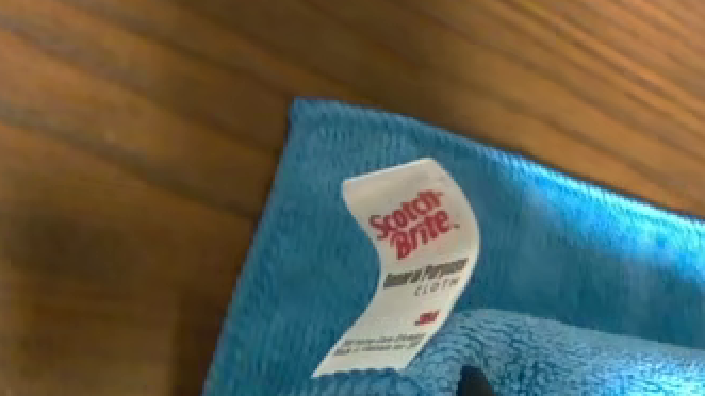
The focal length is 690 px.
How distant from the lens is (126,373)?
137 millimetres

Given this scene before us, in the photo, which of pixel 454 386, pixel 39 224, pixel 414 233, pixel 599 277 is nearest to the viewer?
pixel 454 386

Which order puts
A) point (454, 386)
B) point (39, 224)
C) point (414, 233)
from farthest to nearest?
point (414, 233) > point (39, 224) > point (454, 386)

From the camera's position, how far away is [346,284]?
155mm

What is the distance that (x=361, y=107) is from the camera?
6.28 inches

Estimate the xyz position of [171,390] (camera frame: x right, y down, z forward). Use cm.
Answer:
(-3.5, 3.7, 14.1)

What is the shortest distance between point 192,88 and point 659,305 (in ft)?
0.495

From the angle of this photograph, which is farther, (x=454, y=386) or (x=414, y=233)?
(x=414, y=233)

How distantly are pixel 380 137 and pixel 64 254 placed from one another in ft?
0.229

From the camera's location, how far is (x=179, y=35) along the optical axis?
5.57 inches

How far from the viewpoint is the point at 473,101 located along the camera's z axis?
174 mm

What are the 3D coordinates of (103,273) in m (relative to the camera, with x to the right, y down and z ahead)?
(-0.046, 0.014, 0.135)

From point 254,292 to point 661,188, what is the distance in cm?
13.2

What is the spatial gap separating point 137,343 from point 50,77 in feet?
0.171

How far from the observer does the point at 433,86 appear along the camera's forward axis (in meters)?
0.169

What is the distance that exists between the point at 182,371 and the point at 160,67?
0.060 meters

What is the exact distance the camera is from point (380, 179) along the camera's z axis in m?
0.160

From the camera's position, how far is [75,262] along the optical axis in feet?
0.437

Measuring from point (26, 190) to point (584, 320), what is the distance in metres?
0.143

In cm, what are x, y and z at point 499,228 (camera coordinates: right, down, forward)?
(3.8, 0.8, 17.8)

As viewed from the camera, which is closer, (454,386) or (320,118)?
(454,386)

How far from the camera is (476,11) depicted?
0.175 meters

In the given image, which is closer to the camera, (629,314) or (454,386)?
(454,386)
